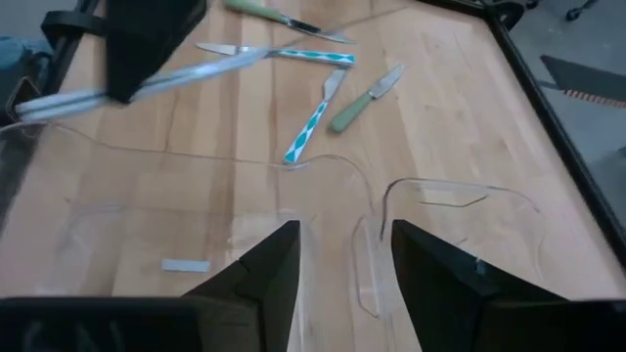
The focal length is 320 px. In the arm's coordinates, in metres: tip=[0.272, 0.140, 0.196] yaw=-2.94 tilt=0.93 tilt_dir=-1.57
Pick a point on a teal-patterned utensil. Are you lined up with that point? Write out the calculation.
Teal-patterned utensil: at (311, 121)
Where the gripper would land if it went straight down: (268, 313)
Gap right in the picture ~ 0.037 m
Gap up in the picture ~ 0.226 m
Picture right, in the arm's axes = (cos(yaw), sin(yaw)) = (cos(-2.94), sin(-2.94)) = (-0.980, -0.200)
Picture up, in the arm's axes = (-sin(yaw), cos(yaw)) = (0.200, -0.980)
Move = gap right * picture right + gap up * picture up = 0.037 * (-0.980, -0.200) + 0.226 * (0.200, -0.980) = (0.009, -0.229) m
New position = tip + move = (0.272, 0.140) + (0.009, -0.229) = (0.281, -0.089) m
Distance to move = sqrt(0.009**2 + (-0.229)**2) = 0.229 m
Lined up (within 0.02 m)? 0.229 >= 0.02, so no
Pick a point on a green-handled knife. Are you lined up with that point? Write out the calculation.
Green-handled knife: at (364, 101)
Where the gripper would land if it went straight down: (268, 313)
Gap right in the picture ~ 0.115 m
Gap up in the picture ~ 0.285 m
Picture right, in the arm's axes = (cos(yaw), sin(yaw)) = (cos(-2.94), sin(-2.94)) = (-0.980, -0.200)
Picture up, in the arm's axes = (-sin(yaw), cos(yaw)) = (0.200, -0.980)
Move = gap right * picture right + gap up * picture up = 0.115 * (-0.980, -0.200) + 0.285 * (0.200, -0.980) = (-0.056, -0.302) m
New position = tip + move = (0.272, 0.140) + (-0.056, -0.302) = (0.216, -0.162) m
Distance to move = sqrt((-0.056)**2 + (-0.302)**2) = 0.307 m
Lined up (within 0.02 m)? 0.307 >= 0.02, so no
